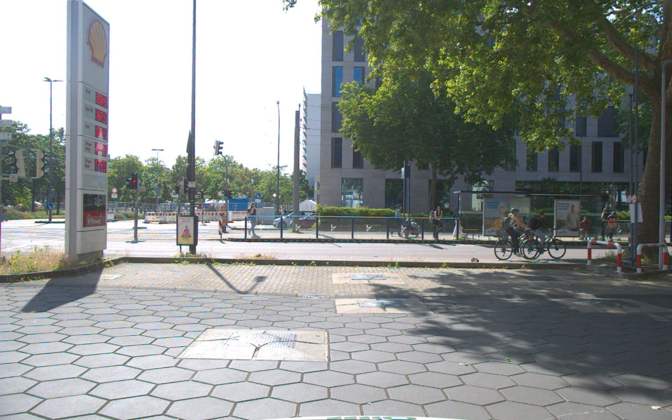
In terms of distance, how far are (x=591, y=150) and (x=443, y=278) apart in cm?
5954

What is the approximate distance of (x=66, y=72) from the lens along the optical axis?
13324mm

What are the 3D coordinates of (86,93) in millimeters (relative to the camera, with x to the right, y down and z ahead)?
(-6128, -2581, 13561)

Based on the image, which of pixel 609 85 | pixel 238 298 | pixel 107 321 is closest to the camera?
pixel 107 321

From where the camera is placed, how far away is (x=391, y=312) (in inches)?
350

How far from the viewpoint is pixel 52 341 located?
20.8 ft

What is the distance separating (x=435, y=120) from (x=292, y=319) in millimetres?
42549

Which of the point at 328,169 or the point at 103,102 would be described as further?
the point at 328,169

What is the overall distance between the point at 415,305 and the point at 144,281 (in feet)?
17.8

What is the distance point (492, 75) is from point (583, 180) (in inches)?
2209

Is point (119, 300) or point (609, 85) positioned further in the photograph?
point (609, 85)

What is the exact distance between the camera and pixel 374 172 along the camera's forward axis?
2564 inches

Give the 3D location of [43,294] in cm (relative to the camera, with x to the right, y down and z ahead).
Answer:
(-504, 142, 957)

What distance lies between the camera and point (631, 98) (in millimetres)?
13768

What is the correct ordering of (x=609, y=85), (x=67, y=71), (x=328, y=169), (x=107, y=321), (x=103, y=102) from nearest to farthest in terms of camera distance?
(x=107, y=321) < (x=67, y=71) < (x=103, y=102) < (x=609, y=85) < (x=328, y=169)

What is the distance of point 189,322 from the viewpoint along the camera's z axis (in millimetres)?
7668

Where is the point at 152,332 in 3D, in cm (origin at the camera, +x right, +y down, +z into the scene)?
(-234, 148, 698)

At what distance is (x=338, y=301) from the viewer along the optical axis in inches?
396

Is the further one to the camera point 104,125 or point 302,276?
point 104,125

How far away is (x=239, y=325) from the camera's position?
7.71 meters

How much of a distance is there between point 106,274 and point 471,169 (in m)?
45.9

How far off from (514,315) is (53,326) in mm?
6450

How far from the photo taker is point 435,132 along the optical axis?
53420mm
